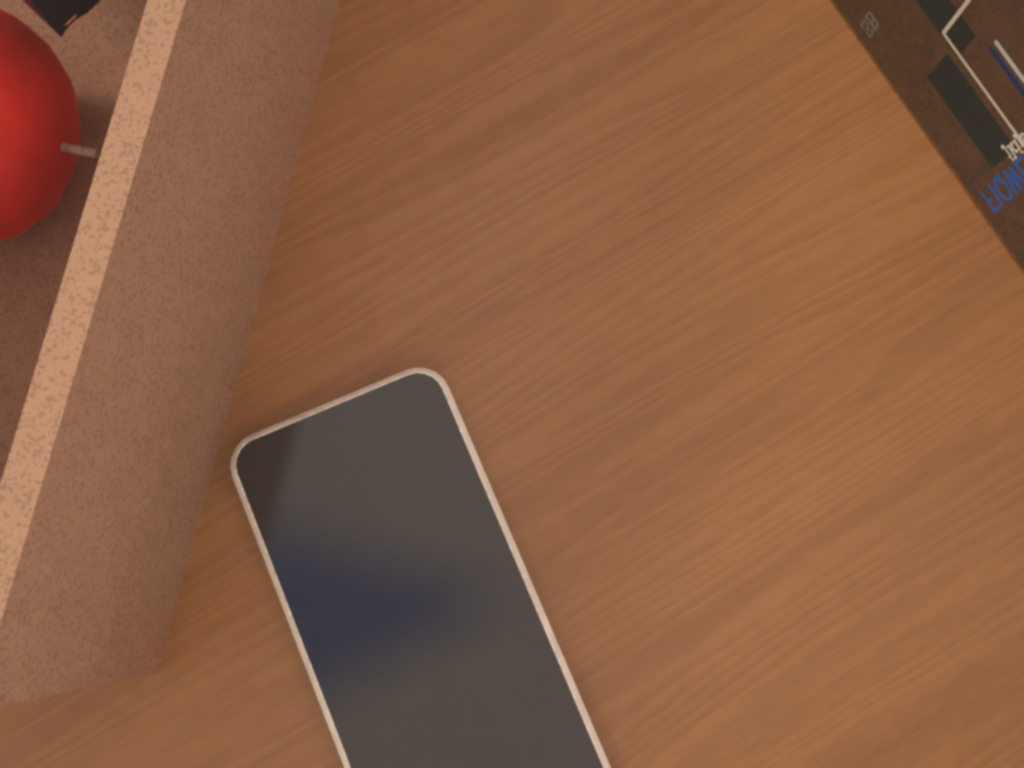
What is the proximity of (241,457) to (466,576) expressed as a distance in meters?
0.077

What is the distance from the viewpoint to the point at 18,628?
9.29 inches

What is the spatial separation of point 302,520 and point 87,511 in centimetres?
9.0

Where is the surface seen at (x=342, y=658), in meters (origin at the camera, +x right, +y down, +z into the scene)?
(-0.050, 0.080, 0.335)

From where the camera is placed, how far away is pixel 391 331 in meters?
0.361

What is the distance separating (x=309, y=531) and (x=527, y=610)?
0.227ft

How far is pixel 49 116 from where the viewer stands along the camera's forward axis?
32.2 centimetres

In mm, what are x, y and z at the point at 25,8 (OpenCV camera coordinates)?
(-161, -124, 378)

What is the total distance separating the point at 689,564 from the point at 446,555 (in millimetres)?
74

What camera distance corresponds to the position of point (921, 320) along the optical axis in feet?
1.190

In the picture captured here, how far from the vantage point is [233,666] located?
0.342m

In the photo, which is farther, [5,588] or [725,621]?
[725,621]

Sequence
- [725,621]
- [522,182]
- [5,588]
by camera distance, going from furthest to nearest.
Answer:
[522,182]
[725,621]
[5,588]

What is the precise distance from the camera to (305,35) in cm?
35.1

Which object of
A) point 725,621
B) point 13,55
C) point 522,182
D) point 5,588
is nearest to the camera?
point 5,588

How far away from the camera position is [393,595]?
0.338 metres

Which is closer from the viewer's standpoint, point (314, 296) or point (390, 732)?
point (390, 732)

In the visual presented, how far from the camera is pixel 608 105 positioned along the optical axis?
0.376 meters

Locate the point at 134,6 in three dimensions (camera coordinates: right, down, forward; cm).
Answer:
(-12.5, -12.5, 37.8)

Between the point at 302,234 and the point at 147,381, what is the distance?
10.2cm

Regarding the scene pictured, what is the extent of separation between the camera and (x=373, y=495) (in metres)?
0.344

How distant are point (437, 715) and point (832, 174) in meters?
0.211

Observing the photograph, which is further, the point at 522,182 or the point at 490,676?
the point at 522,182
